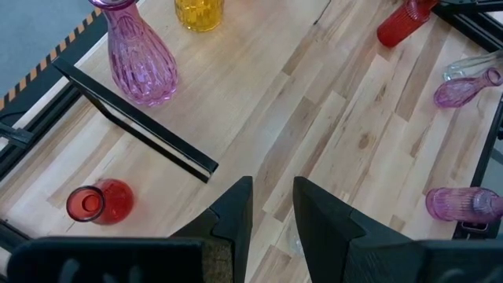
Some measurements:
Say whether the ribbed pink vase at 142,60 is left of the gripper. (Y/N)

Y

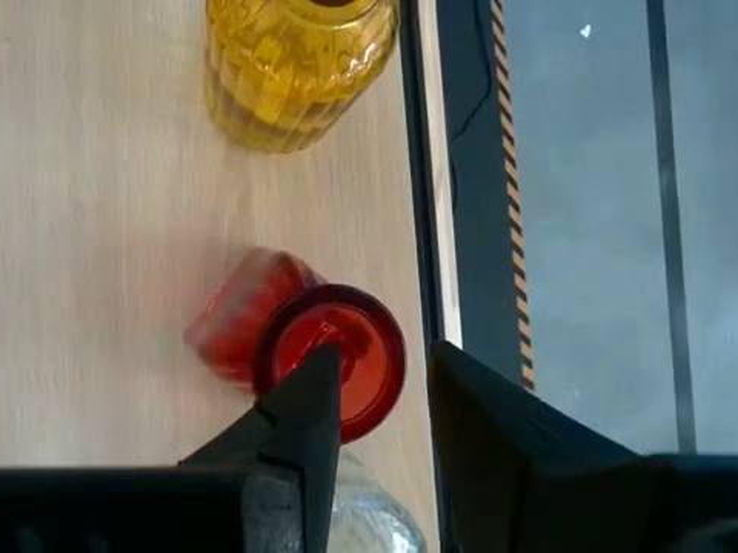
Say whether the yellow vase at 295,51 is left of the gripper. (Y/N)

Y

